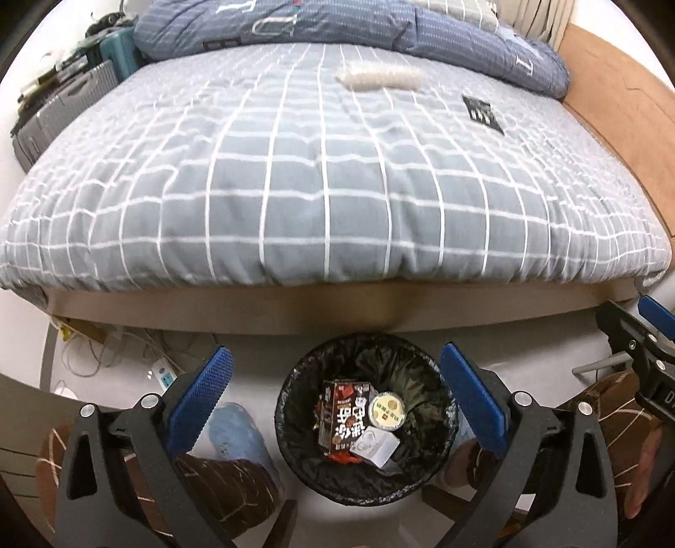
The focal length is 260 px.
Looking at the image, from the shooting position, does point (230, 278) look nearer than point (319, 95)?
Yes

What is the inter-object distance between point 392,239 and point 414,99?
0.898 ft

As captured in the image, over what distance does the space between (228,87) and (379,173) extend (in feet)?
1.039

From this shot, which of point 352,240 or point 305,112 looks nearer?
point 352,240

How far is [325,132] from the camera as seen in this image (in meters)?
0.228

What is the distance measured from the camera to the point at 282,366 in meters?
0.614

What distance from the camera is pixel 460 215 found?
0.197 m

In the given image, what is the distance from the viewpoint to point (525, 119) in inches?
15.17

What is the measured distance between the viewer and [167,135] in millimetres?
226

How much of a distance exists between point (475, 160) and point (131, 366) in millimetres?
904

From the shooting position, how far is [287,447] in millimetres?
311

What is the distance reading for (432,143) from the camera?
0.752ft

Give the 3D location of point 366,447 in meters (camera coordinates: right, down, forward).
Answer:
(0.062, 0.337, 0.431)

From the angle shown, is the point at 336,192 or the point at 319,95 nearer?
the point at 336,192

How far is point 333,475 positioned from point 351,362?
211 mm

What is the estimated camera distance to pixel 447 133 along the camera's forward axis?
25.2 cm

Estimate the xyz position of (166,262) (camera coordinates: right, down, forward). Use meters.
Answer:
(-0.146, -0.012, 0.191)

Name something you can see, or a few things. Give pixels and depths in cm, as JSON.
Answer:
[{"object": "round gold-lidded cup", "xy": [386, 409], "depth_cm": 48.7}, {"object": "flat black packet", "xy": [482, 114], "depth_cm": 31.7}, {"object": "black liner", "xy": [291, 404], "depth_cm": 36.4}, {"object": "white box", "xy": [377, 445], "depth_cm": 42.2}, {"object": "dark red carton", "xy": [341, 413], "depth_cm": 46.1}, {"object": "white roll-shaped packet", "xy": [379, 78], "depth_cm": 29.7}]
